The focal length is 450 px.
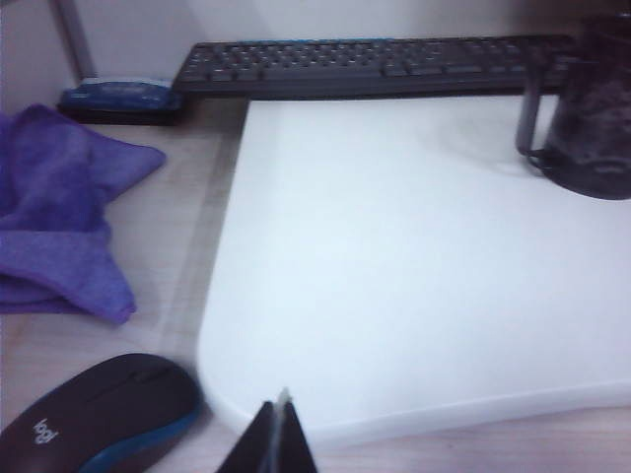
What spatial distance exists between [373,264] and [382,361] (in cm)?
6.4

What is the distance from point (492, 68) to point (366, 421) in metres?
0.375

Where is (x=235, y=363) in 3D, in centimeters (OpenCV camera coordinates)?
(-3.9, 5.5, 19.7)

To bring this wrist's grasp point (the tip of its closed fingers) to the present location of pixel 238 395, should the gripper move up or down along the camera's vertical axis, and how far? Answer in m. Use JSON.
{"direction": "down", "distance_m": 0.027}

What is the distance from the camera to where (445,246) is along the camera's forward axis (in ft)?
0.855

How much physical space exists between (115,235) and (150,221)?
2.8cm

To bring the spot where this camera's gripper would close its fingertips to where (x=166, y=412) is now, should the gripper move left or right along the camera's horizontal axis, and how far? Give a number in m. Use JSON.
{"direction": "left", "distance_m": 0.066}

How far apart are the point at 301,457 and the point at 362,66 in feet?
1.366

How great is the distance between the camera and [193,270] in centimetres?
32.3

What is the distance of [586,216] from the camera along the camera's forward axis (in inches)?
11.29

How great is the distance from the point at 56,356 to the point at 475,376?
9.16 inches

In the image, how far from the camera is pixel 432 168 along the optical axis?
0.331m

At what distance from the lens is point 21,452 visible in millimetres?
178

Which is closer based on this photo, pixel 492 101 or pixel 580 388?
pixel 580 388

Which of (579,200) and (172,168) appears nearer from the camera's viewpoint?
(579,200)

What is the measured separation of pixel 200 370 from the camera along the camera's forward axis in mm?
194

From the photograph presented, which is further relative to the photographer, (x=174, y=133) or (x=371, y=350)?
(x=174, y=133)

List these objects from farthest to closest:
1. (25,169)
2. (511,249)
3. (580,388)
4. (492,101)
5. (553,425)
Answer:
(492,101), (25,169), (511,249), (553,425), (580,388)

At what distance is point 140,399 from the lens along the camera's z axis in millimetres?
213

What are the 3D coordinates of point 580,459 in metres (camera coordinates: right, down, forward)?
(0.119, 0.103, 0.208)

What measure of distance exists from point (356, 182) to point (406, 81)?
160mm

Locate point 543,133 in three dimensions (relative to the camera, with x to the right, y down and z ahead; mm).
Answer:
(183, -87, 374)

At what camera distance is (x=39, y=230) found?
12.30 inches

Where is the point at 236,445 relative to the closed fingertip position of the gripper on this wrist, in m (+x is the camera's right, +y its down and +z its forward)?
(-0.007, 0.000, -0.013)

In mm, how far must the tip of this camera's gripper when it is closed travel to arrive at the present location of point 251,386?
98

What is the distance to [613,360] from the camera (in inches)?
7.93

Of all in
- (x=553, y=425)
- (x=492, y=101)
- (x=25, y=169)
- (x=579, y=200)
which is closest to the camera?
(x=553, y=425)
